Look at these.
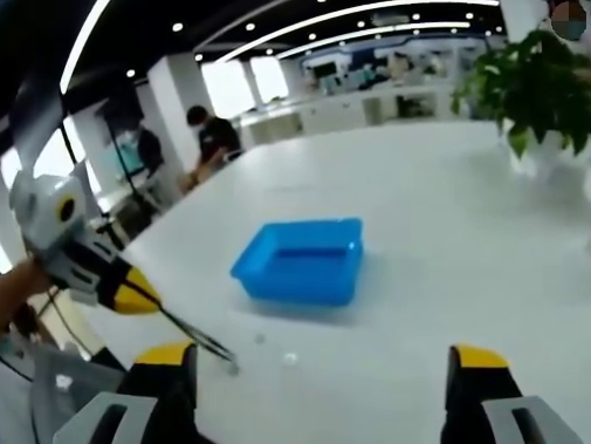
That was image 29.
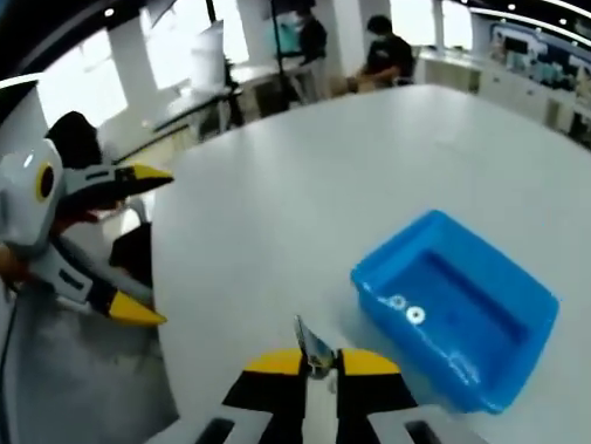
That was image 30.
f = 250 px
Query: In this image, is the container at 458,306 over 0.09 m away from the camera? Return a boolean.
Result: True
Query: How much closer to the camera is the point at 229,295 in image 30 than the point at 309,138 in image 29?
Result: 0.87 m
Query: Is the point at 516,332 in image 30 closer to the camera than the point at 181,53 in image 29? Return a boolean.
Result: True
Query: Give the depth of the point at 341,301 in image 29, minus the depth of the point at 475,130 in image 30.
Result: -0.19 m
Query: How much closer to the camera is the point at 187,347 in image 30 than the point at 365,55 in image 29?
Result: 3.95 m
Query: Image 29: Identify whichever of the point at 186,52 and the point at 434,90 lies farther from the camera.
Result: The point at 186,52
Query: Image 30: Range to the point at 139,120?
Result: 3.26 m
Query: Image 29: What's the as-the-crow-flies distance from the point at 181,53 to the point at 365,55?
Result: 3.54 m
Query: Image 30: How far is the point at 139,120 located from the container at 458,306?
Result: 4.46 m
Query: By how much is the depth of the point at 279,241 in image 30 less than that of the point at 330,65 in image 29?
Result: 3.98 m
